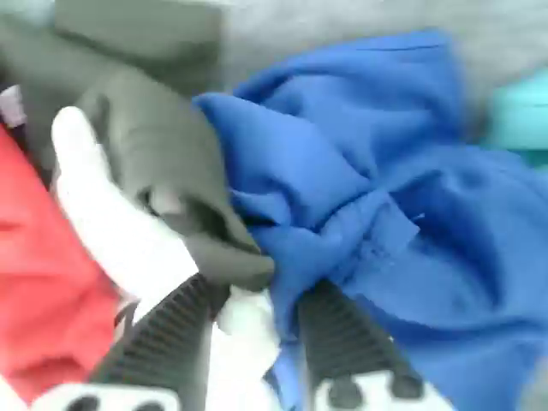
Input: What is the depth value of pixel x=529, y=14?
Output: About 183 millimeters from the camera.
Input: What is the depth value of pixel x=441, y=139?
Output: About 181 millimeters from the camera.
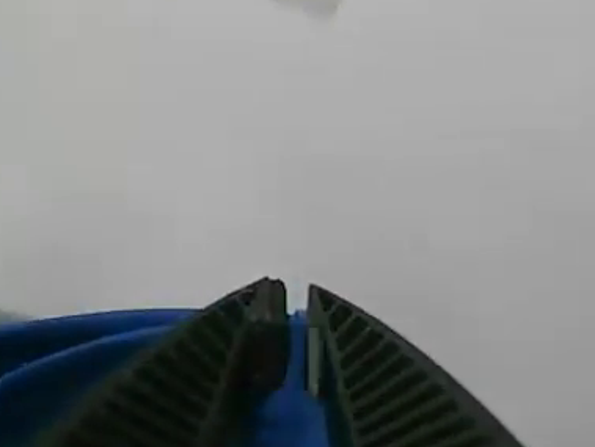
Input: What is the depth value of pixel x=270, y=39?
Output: About 490 millimeters from the camera.
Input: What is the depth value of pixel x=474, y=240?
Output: About 559 millimeters from the camera.
